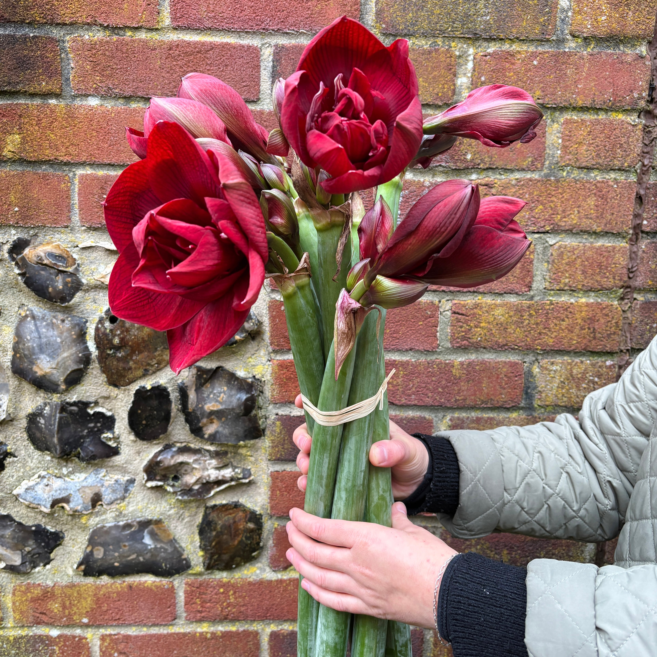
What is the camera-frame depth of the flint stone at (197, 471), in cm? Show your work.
Edge pixels: (143, 471), (252, 475)
True size across the view: about 19.0 cm
Apparent size = sqrt((252 - 143)^2 + (475 - 471)^2) = 109 px
Focal length: about 500 px
Distance from the camera = focal length * true size / apparent size = 500 * 19.0 / 109 = 87.2 cm
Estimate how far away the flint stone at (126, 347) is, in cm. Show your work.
Edge pixels: (109, 308), (109, 384)
True size across the view: about 12.8 cm
Apparent size = 384 - 308 = 76 px
Distance from the camera = focal length * true size / apparent size = 500 * 12.8 / 76 = 84.2 cm
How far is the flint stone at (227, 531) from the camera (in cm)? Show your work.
Edge pixels: (230, 502), (230, 569)
True size across the view: about 11.8 cm
Apparent size = 569 - 502 = 67 px
Distance from the camera = focal length * true size / apparent size = 500 * 11.8 / 67 = 88.1 cm
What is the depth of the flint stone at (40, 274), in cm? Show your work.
Edge pixels: (15, 239), (75, 294)
True size across the view: about 13.3 cm
Apparent size = sqrt((75 - 15)^2 + (294 - 239)^2) = 81 px
Distance from the camera = focal length * true size / apparent size = 500 * 13.3 / 81 = 82.1 cm
